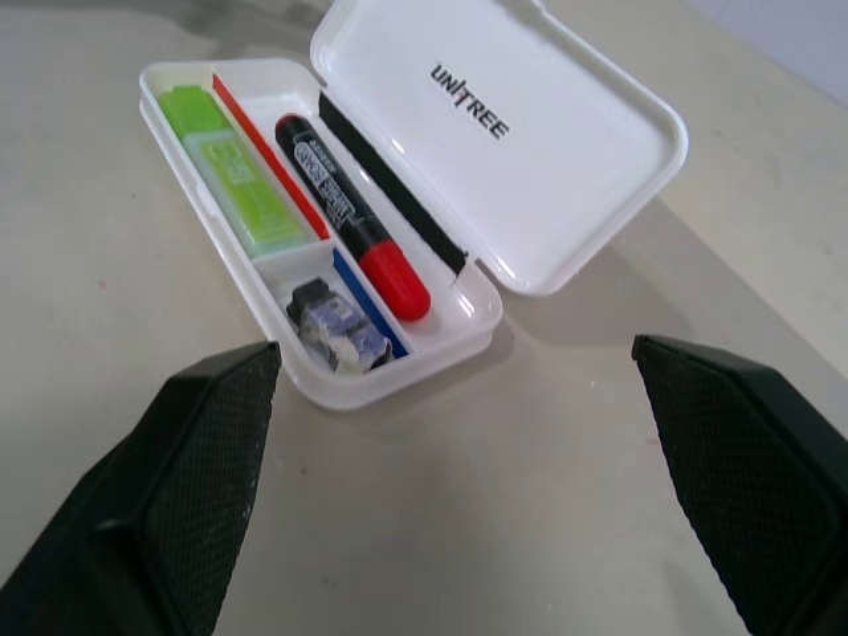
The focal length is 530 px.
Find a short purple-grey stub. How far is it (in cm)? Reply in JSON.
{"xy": [331, 326], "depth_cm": 18.3}
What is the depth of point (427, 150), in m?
0.238
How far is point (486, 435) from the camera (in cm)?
18.9
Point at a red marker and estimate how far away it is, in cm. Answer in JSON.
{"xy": [353, 219], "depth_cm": 21.7}
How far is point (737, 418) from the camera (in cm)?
7.1
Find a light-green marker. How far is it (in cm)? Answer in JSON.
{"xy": [224, 154], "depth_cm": 21.7}
